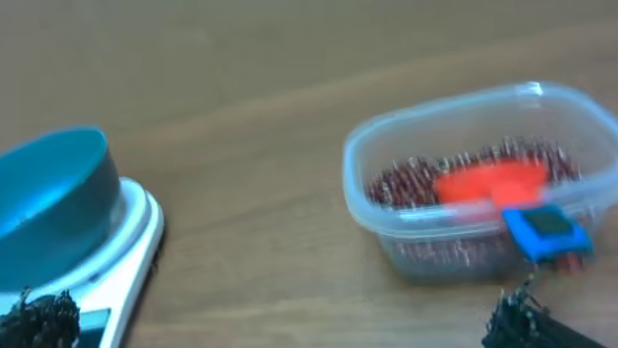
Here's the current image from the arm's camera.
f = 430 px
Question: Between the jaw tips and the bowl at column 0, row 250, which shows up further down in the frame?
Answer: the jaw tips

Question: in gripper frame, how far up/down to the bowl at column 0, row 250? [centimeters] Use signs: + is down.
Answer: 9.9

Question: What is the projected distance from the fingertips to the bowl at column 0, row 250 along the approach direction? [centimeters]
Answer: 15.9

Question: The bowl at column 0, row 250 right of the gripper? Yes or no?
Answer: no

